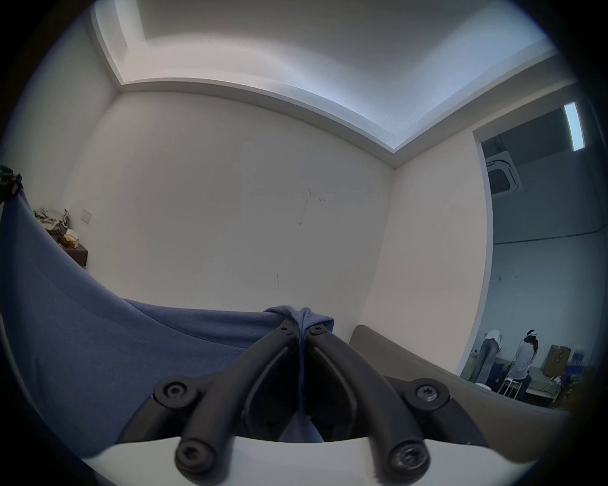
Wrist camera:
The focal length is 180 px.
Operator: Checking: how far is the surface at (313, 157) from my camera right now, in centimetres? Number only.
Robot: 124.4
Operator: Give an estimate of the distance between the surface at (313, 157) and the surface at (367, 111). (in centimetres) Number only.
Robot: 76.6
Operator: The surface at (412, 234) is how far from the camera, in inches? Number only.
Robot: 41.5
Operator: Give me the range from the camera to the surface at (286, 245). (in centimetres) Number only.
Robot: 115.3
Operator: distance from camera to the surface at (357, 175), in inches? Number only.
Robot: 52.2
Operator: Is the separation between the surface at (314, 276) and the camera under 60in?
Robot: yes
